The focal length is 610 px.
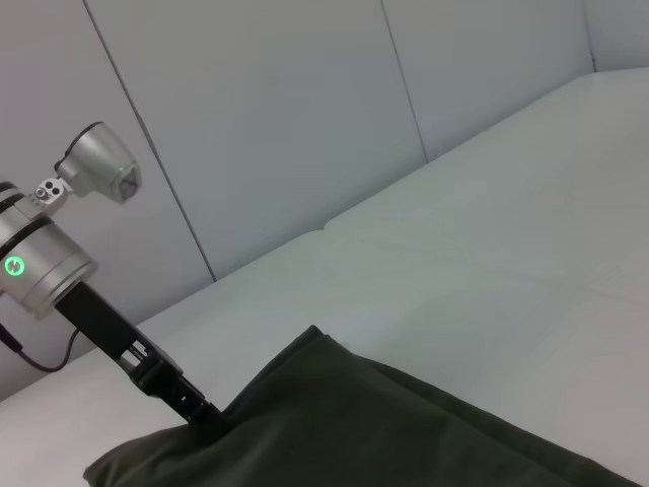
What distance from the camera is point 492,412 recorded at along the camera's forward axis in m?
0.395

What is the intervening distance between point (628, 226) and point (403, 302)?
0.690 feet

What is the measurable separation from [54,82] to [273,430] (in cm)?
48.3

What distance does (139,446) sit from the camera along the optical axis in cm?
48.5

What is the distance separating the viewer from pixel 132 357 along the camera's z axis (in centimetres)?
45.1

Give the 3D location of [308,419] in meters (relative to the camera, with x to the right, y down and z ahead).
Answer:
(-0.016, 0.125, 0.443)

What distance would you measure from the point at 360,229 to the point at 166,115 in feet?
0.914

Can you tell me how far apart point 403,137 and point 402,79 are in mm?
85

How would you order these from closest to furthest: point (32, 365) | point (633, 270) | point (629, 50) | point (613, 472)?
point (613, 472)
point (633, 270)
point (32, 365)
point (629, 50)

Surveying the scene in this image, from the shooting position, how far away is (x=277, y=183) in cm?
84.4

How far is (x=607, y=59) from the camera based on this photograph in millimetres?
1059

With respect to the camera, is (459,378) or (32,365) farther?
(32,365)

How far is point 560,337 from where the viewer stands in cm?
44.2

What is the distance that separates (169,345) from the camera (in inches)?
26.39

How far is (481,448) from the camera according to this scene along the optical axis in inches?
14.56

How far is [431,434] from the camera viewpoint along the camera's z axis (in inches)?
15.47

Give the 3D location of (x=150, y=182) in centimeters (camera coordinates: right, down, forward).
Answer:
(-22.2, -7.9, 76.0)

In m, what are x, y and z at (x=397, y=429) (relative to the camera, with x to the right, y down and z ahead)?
(0.044, 0.121, 0.407)

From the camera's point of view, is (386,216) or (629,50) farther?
(629,50)

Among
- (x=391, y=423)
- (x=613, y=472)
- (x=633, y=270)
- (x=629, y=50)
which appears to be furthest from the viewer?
(x=629, y=50)

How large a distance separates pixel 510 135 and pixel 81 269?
0.692 m

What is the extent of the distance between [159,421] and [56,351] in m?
0.276

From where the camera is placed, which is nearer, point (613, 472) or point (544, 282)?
point (613, 472)
